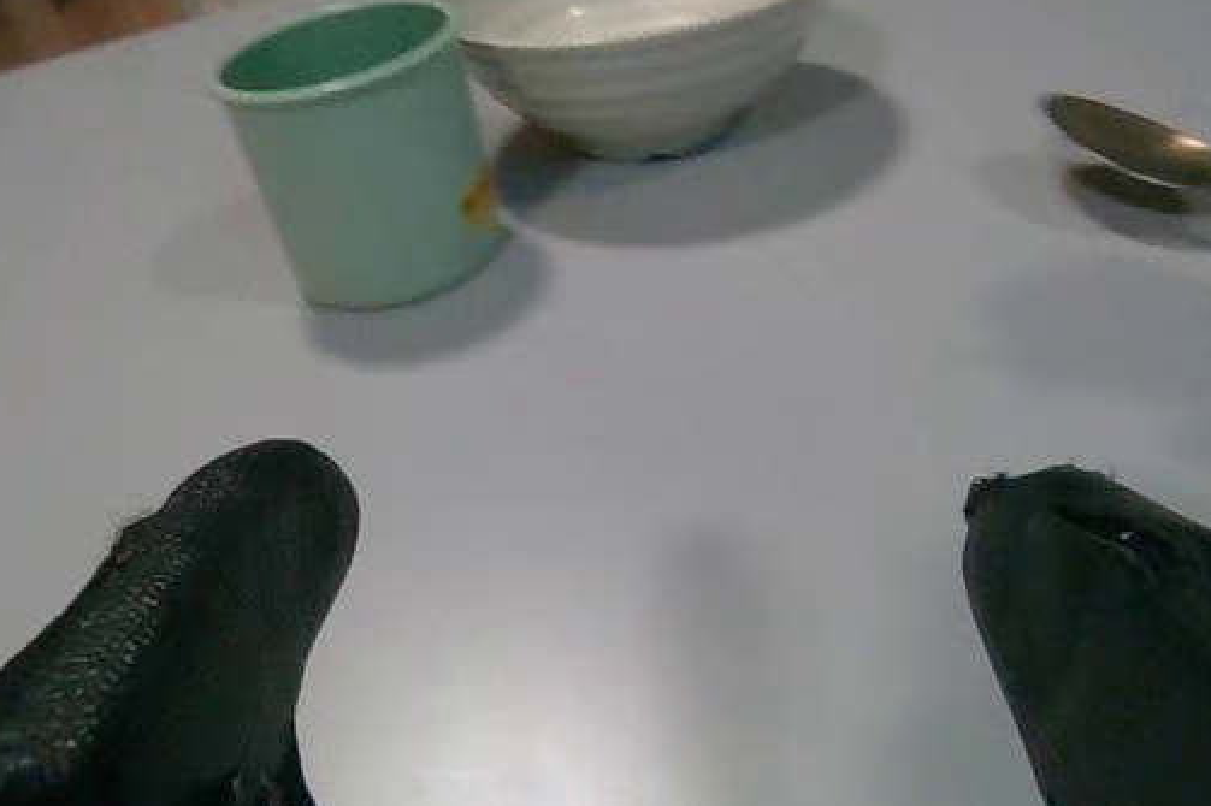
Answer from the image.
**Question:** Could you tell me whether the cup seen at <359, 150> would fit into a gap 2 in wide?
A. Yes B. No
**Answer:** B

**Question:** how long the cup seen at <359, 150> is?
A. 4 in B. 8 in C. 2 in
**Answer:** A

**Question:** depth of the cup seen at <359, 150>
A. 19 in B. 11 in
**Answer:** B

